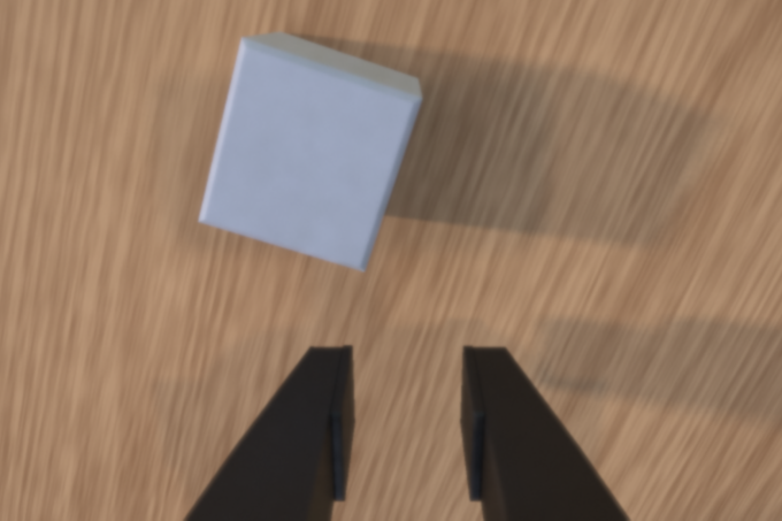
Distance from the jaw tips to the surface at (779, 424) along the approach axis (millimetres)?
25 millimetres.
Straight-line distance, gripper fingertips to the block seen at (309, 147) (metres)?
0.05 metres.
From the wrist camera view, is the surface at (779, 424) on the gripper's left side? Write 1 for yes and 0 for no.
0
